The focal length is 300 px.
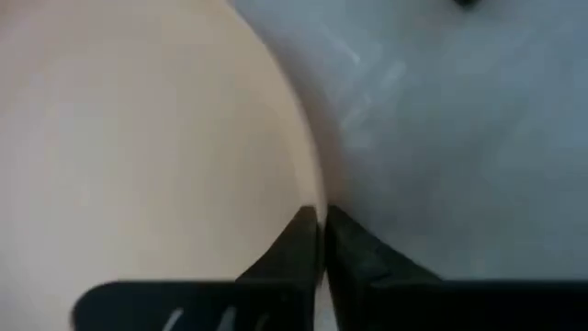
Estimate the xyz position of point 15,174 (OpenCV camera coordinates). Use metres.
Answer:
(-0.139, 0.003, 0.146)

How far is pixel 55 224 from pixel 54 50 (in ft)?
0.273

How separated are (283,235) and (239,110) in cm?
6.1

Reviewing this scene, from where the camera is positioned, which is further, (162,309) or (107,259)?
(107,259)

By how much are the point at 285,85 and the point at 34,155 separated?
0.130m

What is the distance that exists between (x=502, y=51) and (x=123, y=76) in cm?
14.9

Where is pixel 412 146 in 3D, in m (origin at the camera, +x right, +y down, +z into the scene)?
(0.045, -0.009, 0.115)

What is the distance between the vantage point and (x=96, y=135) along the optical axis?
136mm

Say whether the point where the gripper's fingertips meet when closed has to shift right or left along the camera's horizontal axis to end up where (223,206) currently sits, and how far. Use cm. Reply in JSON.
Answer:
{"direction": "left", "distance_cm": 4.1}

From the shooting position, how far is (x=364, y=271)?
0.061m

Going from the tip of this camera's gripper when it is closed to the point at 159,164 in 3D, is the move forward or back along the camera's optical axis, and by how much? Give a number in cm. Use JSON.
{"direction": "forward", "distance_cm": 2.1}

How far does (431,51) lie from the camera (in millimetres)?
107

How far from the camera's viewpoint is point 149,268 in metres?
0.137

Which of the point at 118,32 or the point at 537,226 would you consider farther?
the point at 118,32

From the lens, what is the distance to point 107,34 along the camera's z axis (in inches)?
5.04

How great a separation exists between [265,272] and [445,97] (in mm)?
91

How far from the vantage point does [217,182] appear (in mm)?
125

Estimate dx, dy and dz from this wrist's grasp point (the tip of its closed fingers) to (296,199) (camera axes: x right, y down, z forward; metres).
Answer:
(-0.010, -0.007, 0.008)

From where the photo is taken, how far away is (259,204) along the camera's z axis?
122 mm

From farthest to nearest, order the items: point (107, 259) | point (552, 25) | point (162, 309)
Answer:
point (107, 259)
point (552, 25)
point (162, 309)

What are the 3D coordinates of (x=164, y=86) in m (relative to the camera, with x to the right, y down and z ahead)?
(-0.056, -0.035, 0.126)

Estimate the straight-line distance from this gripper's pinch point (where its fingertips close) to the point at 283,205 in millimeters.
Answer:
19

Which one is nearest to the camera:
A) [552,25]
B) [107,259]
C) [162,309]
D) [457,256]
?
[162,309]

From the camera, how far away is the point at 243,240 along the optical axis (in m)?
0.124

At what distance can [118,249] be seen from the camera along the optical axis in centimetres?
14.0

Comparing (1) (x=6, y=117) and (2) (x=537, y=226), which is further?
(1) (x=6, y=117)

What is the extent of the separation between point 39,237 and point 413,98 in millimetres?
187
